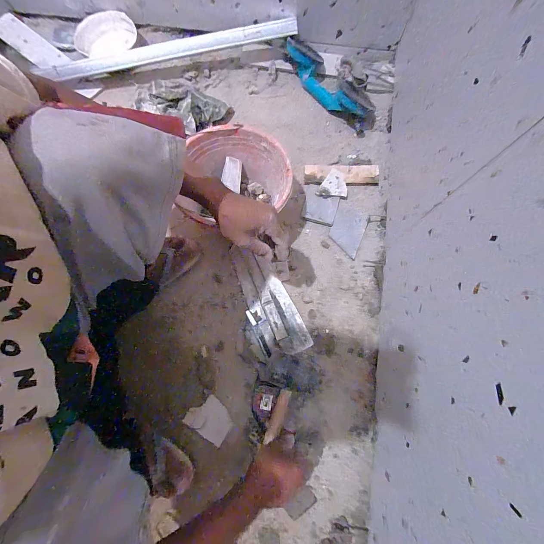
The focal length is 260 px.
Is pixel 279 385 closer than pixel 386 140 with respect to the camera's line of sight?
Yes

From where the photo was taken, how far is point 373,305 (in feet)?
2.00

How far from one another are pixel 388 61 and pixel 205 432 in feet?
3.60

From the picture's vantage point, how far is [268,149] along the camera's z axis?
0.57 m

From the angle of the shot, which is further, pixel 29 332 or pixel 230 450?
pixel 230 450

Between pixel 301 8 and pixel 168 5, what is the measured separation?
1.213 ft

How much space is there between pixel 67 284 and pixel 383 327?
0.57 m

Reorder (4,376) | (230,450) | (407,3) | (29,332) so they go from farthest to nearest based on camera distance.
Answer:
1. (407,3)
2. (230,450)
3. (29,332)
4. (4,376)

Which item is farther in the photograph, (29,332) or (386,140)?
(386,140)

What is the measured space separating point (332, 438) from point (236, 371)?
25.2 centimetres

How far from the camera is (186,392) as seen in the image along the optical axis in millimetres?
580

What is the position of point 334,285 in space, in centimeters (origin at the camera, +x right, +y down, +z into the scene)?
(15.0, 3.4, 62.9)

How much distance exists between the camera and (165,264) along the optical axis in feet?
2.04

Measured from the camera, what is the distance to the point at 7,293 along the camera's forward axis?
195 mm

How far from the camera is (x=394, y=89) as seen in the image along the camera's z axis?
2.408 feet

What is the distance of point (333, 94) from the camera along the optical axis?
0.73 m

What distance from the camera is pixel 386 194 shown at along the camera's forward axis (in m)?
0.67

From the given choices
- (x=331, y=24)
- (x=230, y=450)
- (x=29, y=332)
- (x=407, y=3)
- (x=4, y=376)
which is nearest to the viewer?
(x=4, y=376)

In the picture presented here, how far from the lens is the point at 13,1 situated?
79.8 cm

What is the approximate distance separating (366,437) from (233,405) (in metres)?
0.29

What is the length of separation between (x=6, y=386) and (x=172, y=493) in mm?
481

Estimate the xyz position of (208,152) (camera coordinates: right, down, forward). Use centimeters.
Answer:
(-14.5, -27.4, 59.6)

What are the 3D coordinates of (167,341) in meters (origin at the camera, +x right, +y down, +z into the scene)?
(-0.239, 0.159, 0.597)
